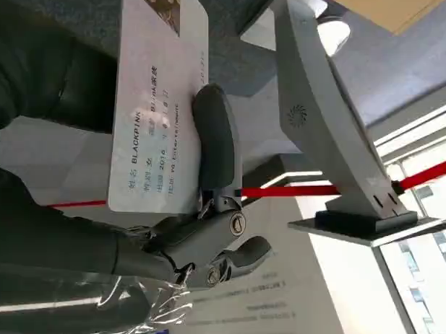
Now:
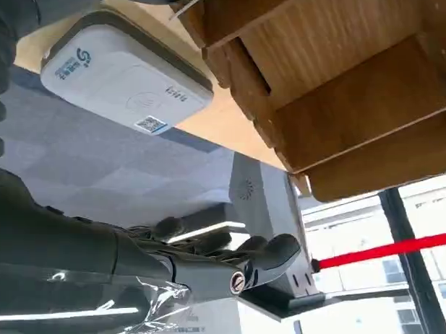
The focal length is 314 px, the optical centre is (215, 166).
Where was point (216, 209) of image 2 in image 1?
[273, 162]
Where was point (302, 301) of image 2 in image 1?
[390, 223]
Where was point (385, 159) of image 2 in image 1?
out of view
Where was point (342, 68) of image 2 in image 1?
out of view
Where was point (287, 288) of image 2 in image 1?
[369, 211]
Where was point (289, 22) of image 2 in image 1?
out of view
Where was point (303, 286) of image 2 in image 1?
[389, 206]
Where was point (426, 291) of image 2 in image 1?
out of view
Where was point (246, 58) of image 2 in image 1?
out of view
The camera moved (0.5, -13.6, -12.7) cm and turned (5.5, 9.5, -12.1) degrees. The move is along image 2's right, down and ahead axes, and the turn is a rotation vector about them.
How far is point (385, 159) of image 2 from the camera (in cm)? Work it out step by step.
Same point in image 1: out of view, so can't triangulate
Estimated depth ≈ 20.4 cm
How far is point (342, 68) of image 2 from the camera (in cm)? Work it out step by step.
Same point in image 1: out of view, so can't triangulate
Estimated depth ≈ 20.1 cm
